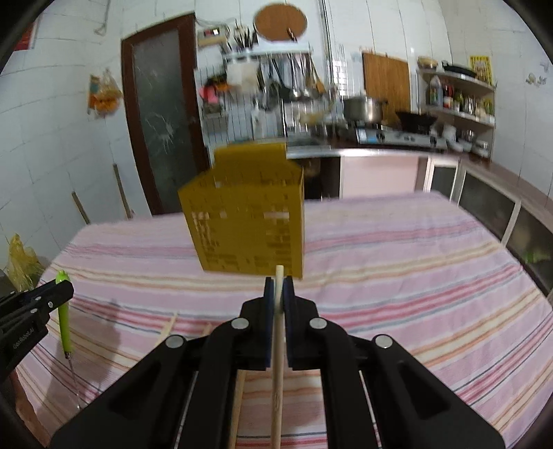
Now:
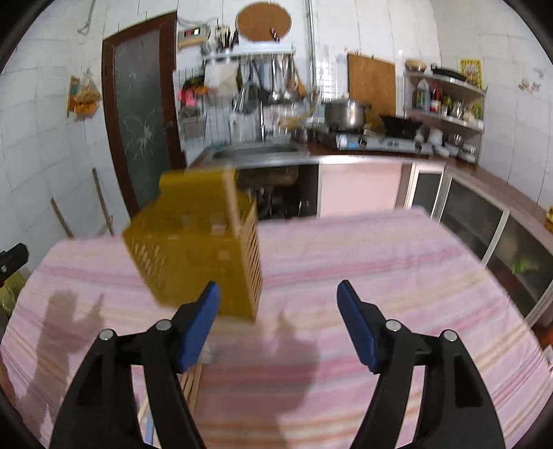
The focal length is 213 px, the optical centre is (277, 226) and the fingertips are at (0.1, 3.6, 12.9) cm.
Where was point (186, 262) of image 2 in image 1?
[244, 219]
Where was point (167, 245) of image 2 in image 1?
[228, 202]
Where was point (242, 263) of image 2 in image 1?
[298, 220]
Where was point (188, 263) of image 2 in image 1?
[247, 219]
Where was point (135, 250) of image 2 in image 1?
[189, 212]
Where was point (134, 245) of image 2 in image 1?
[189, 206]
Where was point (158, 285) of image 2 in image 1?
[206, 248]
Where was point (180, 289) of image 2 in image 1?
[234, 249]
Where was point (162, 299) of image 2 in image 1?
[209, 264]
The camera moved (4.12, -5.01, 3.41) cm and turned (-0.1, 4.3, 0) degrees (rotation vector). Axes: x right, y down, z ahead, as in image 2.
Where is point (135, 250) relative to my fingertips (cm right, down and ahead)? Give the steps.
Same point in image 1: (189, 212)
Lens distortion: too large to triangulate
Estimated depth ~ 21.0 cm
Right of the camera ~ -16.7 cm
Down from the camera ~ 2.8 cm
From the fingertips = (right, down, depth) - fingertips = (-16.7, 2.8, 21.0) - (0.1, 3.6, 12.9) = (-16.8, -0.8, 8.1) cm
Would the fingertips close on that exact spot? no
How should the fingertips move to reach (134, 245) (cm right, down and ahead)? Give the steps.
Same point in image 1: (189, 206)
Lens distortion: too large to triangulate
Estimated depth ~ 20.5 cm
Right of the camera ~ -16.5 cm
Down from the camera ~ 2.1 cm
From the fingertips = (right, down, depth) - fingertips = (-16.5, 2.1, 20.5) - (0.1, 3.6, 12.9) = (-16.6, -1.5, 7.6) cm
Would the fingertips close on that exact spot? no
